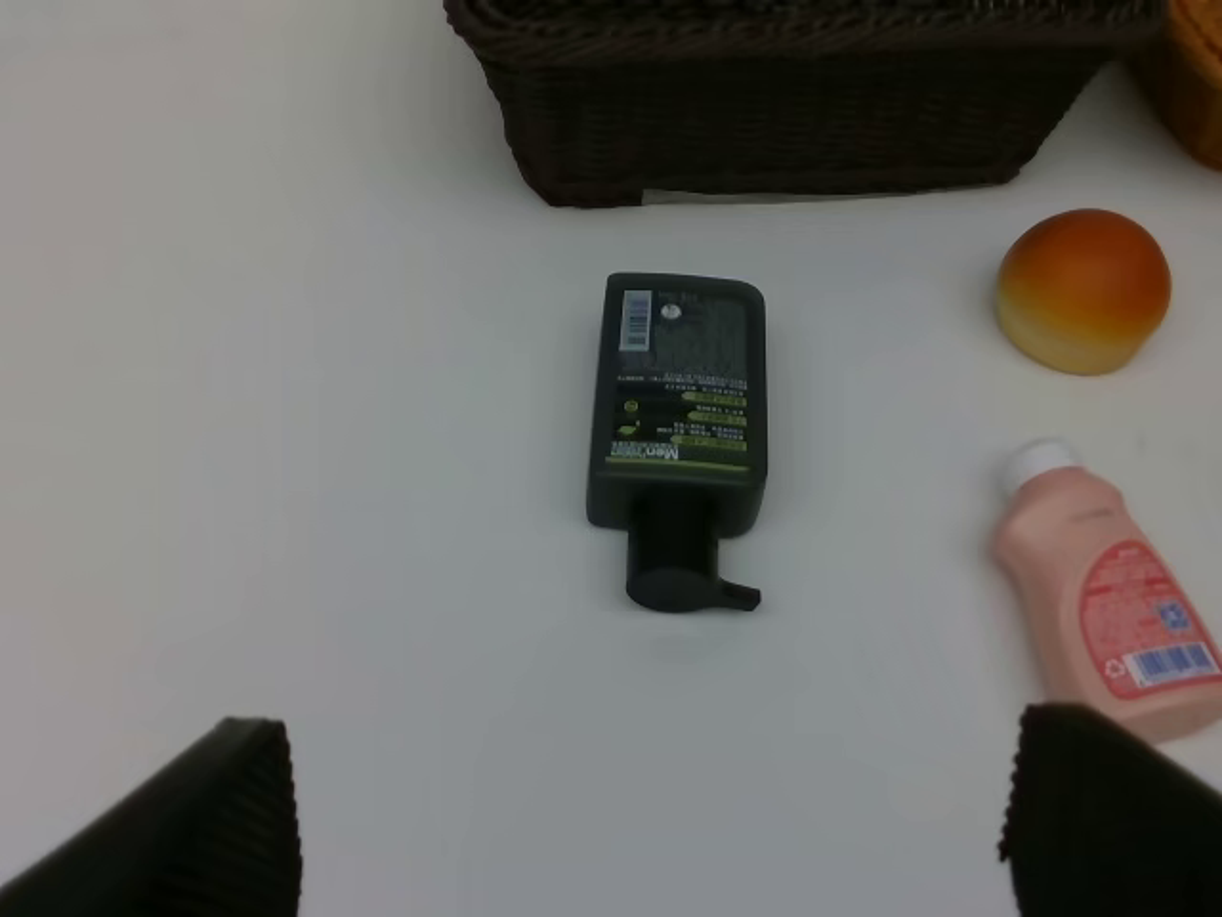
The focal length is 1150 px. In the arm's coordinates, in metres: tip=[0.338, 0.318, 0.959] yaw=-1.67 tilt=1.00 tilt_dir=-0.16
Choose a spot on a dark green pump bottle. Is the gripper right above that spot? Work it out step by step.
Dark green pump bottle: pixel (678, 405)
Where the gripper would land: below the image
Error right in the image ≈ 0.040 m
Error up in the image ≈ 0.209 m
Image right, in the arm's axes = (cos(yaw), sin(yaw)) = (cos(-1.67), sin(-1.67)) = (-0.099, -0.995)
Image up, in the arm's axes = (-sin(yaw), cos(yaw)) = (0.995, -0.099)
Move = error right · image right + error up · image up = 0.040 · (-0.099, -0.995) + 0.209 · (0.995, -0.099) = (0.204, -0.060) m
Target = tip + move = (0.338, 0.318) + (0.204, -0.060) = (0.542, 0.258) m
Length of the move = √(0.204² + (-0.060)²) = 0.213 m
Lined up (within 0.02 m)? 0.213 ≥ 0.02, so no
